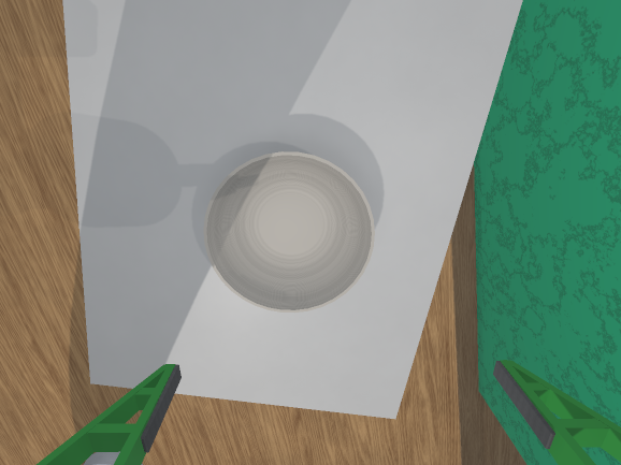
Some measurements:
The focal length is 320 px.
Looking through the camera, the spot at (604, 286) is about 23.1 in away.
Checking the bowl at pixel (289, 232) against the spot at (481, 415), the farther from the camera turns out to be the spot at (481, 415).
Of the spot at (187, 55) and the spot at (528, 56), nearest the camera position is the spot at (187, 55).
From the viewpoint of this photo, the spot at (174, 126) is 11.9 in away.
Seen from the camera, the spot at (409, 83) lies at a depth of 11.7 in.
